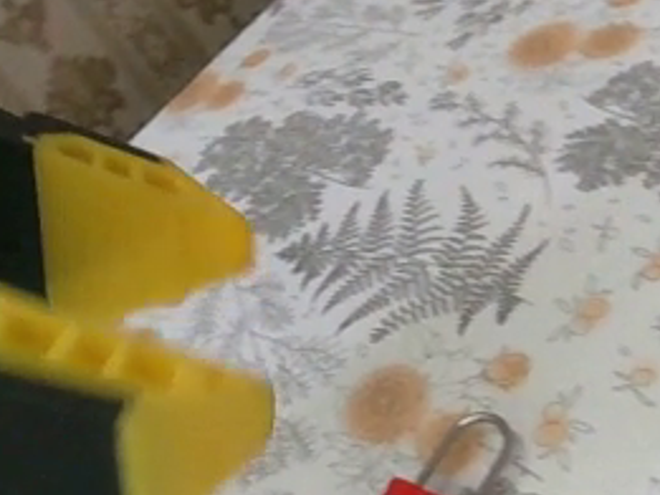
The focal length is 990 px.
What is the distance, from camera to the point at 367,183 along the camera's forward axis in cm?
55.2

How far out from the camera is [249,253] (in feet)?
0.888

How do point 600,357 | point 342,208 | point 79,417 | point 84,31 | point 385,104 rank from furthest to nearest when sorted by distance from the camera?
point 84,31, point 385,104, point 342,208, point 600,357, point 79,417

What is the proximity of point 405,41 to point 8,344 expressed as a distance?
48.7 centimetres

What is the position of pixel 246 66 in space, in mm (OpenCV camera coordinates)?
(-60, -131, 713)

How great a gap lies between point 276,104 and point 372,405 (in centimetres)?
27.5

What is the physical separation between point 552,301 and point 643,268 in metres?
0.041

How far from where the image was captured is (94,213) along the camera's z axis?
260mm

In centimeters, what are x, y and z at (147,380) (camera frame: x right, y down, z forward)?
(-3.5, 2.5, 19.0)

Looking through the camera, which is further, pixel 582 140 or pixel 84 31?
pixel 84 31

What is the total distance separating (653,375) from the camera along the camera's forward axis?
1.256 feet

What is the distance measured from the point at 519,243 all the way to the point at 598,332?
2.73 inches

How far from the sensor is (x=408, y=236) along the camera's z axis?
506mm

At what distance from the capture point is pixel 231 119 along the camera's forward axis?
2.204 ft

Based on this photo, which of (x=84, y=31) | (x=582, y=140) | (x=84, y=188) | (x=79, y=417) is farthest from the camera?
(x=84, y=31)

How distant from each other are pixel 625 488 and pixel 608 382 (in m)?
0.047

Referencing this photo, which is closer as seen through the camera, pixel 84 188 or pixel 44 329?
pixel 44 329

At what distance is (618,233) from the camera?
438mm

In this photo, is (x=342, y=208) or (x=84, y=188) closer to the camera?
(x=84, y=188)

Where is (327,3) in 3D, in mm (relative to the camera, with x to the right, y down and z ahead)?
(-2, -180, 719)

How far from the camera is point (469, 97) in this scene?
559mm

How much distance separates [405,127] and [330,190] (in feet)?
0.189

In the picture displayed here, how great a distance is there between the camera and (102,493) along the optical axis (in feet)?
0.601
